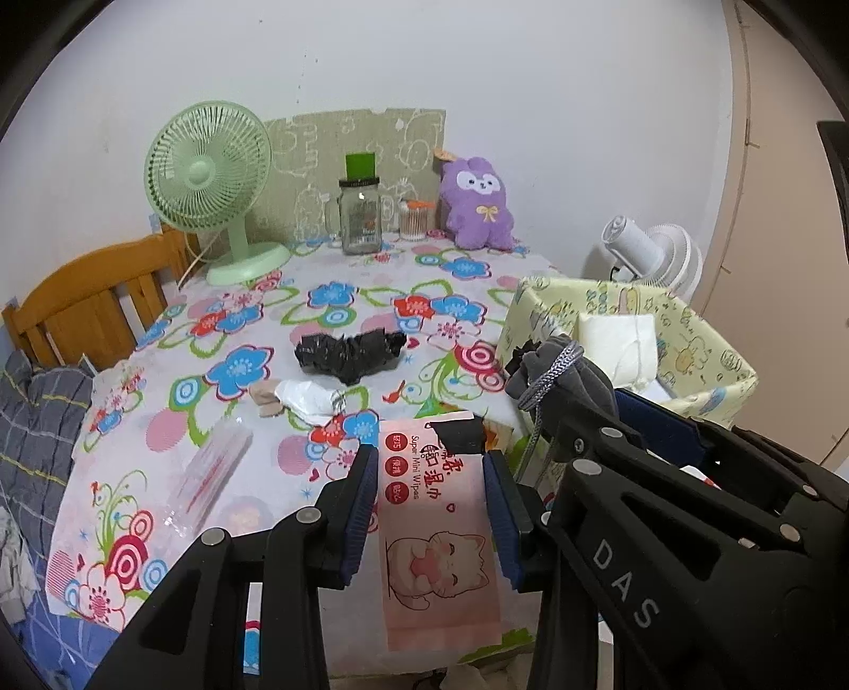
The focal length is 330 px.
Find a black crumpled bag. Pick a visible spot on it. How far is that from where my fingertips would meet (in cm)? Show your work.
Where the fingertips would meet: pixel (427, 456), depth ≈ 13.1 cm
Black crumpled bag: pixel (350, 351), depth ≈ 29.6 cm
Forward = object depth - fingertip depth = 29.6 - 13.1 = 16.5 cm
Right of the fingertips ≈ -7.1 cm
Down from the fingertips ≈ -5.3 cm
Distance = sqrt(forward^2 + right^2 + down^2) = sqrt(16.5^2 + (-7.1)^2 + (-5.3)^2) = 18.7 cm
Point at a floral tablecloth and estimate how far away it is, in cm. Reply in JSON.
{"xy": [239, 372], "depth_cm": 30.7}
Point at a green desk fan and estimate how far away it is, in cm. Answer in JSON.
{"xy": [209, 174], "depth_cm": 32.3}
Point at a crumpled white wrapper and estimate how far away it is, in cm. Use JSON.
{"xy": [304, 395], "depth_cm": 26.5}
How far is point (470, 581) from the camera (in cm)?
8.6
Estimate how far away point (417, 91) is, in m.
0.481
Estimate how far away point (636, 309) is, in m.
0.284
